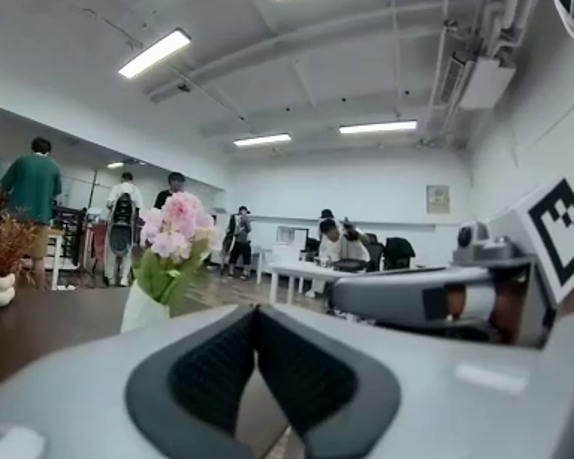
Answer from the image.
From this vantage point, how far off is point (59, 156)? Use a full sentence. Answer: From where the picture was taken, point (59, 156) is about 359.9 centimetres away.
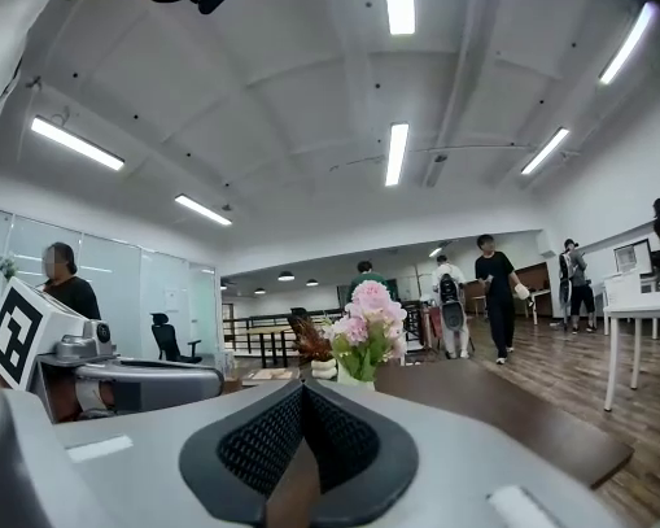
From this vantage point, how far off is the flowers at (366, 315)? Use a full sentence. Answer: From where the picture was taken, the flowers at (366, 315) is about 27.9 centimetres away.
